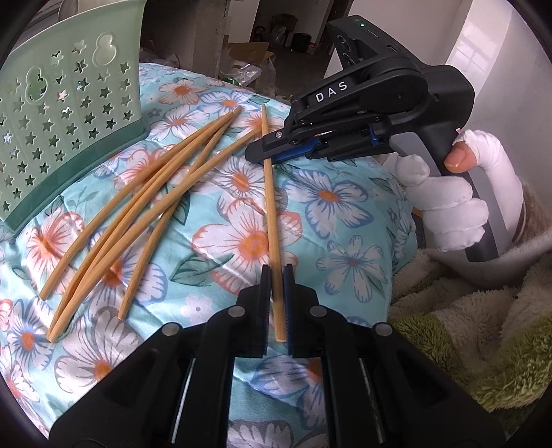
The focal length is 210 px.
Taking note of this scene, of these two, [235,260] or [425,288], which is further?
[425,288]

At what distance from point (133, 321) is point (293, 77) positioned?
2547mm

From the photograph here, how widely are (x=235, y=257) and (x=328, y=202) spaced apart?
0.087m

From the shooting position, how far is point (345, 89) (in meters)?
0.100

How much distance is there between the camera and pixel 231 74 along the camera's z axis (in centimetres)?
72.8

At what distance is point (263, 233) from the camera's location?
0.461ft

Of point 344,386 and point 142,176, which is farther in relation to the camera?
point 142,176

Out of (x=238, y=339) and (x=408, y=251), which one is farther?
(x=408, y=251)

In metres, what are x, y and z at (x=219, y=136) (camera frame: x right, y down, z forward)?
(-0.055, -0.079, 0.187)

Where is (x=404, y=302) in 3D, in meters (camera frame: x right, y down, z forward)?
(0.126, 0.082, 0.171)

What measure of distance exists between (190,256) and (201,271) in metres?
0.012

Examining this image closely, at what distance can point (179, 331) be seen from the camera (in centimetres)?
6.5

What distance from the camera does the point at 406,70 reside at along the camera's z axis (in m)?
0.076

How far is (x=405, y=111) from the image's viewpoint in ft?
0.344

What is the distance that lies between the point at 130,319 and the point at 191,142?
0.154 meters

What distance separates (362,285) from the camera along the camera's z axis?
0.408ft

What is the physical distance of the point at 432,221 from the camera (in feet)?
0.396
